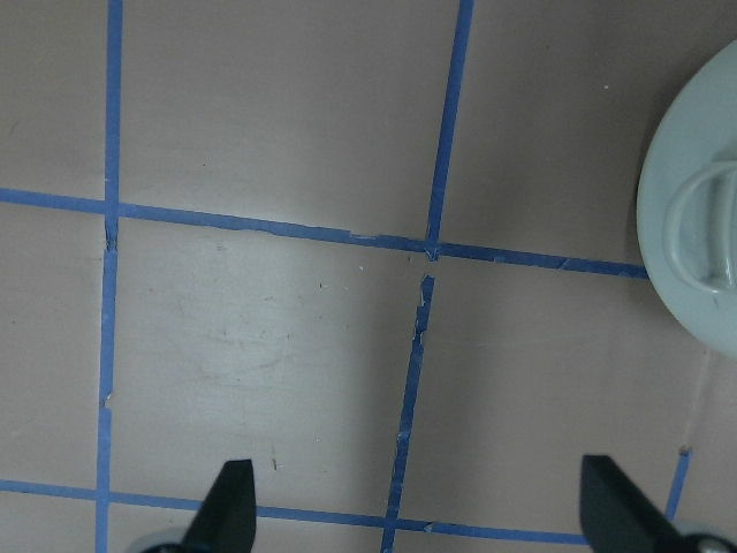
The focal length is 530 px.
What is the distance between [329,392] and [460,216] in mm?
172

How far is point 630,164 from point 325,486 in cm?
35.0

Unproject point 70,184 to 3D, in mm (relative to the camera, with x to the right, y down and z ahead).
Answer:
(-219, -68, 388)

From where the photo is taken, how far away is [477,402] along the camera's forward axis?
1.421ft

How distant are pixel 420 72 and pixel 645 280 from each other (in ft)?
0.771

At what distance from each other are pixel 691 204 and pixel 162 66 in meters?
0.350

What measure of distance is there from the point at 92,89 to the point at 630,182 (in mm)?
396

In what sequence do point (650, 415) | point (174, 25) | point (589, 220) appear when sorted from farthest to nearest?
1. point (650, 415)
2. point (589, 220)
3. point (174, 25)

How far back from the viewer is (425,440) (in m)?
0.439

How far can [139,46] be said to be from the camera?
0.370 m

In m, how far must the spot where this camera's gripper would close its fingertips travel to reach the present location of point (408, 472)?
0.303

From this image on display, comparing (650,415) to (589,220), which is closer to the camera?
(589,220)

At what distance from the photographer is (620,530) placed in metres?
0.122

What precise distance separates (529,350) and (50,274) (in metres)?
0.373

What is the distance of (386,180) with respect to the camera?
394 mm

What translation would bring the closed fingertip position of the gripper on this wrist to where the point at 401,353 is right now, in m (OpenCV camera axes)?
(0.011, 0.001, 0.262)

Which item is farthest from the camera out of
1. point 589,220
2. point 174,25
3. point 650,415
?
point 650,415

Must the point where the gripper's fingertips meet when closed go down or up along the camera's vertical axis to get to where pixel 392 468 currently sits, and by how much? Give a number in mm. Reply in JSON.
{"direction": "down", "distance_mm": 100}

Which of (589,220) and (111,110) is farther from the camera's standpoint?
(589,220)

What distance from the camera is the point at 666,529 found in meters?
0.111

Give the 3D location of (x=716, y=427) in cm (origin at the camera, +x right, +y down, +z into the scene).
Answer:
(28.8, 12.5, 44.4)

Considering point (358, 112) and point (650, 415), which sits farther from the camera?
point (650, 415)

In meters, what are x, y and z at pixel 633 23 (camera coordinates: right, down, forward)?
(0.186, -0.180, 0.376)

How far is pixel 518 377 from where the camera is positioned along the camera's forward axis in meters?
0.430

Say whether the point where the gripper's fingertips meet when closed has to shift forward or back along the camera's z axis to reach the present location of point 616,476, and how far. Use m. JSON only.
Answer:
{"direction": "back", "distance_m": 0.030}

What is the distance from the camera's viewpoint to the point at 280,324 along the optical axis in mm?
414

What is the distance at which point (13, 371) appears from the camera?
41.6cm
